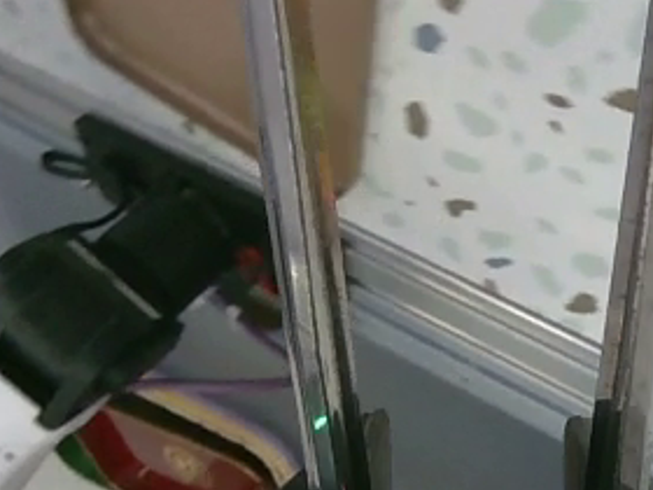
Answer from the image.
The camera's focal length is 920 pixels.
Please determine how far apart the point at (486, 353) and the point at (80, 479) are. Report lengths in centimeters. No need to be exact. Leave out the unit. 64
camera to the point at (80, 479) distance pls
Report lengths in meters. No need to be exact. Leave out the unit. 1.00
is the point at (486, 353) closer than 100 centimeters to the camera yes
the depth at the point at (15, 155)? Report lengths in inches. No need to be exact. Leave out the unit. 28
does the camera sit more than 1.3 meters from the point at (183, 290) no
